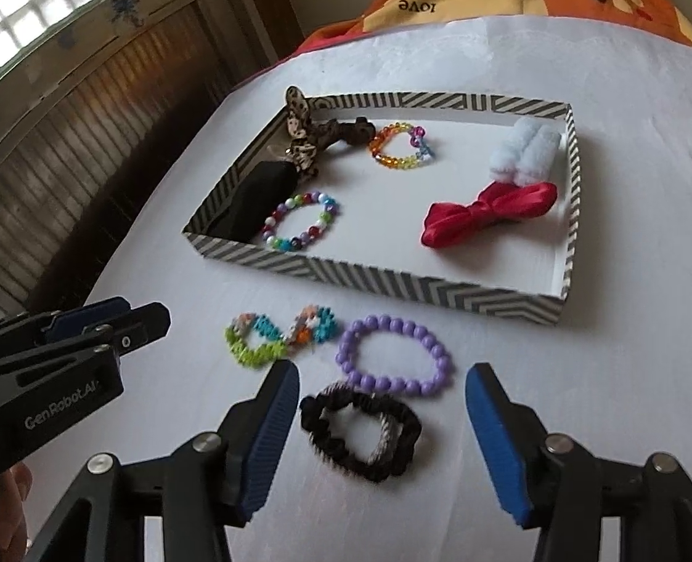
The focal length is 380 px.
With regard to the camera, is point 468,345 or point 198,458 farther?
point 468,345

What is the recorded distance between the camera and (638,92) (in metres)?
0.291

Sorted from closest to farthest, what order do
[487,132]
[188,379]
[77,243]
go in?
[188,379] < [487,132] < [77,243]

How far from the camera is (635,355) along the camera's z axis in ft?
0.616

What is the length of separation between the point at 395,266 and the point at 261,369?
127 millimetres

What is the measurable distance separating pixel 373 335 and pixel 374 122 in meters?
0.266

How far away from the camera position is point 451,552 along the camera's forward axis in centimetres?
16.4

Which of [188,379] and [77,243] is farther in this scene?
[77,243]

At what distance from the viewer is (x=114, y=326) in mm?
153

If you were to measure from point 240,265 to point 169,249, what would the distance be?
116mm

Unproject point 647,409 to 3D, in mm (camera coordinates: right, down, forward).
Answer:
(182, 81, 166)

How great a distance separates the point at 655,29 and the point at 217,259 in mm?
622

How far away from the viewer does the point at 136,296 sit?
14.41 inches

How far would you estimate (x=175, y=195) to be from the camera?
17.79 inches

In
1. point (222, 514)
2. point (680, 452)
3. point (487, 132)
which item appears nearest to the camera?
point (222, 514)

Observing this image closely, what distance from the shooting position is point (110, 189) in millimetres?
509

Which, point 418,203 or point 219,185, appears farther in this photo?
point 219,185

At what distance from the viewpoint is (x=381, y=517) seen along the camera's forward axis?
0.617ft

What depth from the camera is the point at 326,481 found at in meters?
0.210

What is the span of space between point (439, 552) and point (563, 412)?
0.110m

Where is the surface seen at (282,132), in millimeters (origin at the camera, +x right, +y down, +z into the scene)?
(-79, -179, 429)

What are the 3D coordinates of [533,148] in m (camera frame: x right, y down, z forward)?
(0.150, -0.107, 0.264)

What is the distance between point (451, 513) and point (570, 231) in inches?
7.85
